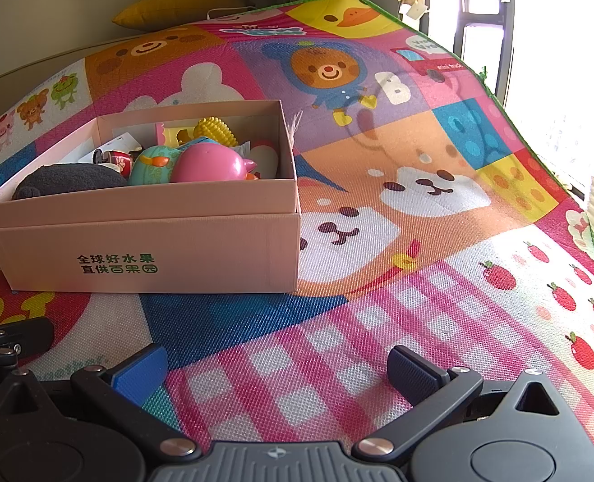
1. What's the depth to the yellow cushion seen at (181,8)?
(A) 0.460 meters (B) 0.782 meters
B
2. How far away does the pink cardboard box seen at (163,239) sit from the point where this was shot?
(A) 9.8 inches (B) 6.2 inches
B
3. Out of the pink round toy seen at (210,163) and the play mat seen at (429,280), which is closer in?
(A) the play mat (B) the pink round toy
B
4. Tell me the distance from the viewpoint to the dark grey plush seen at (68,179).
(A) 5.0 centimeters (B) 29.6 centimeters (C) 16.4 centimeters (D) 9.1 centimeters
C
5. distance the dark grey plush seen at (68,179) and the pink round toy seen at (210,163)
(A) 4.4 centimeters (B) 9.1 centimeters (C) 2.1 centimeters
B
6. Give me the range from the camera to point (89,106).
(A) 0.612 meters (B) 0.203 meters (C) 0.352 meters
C
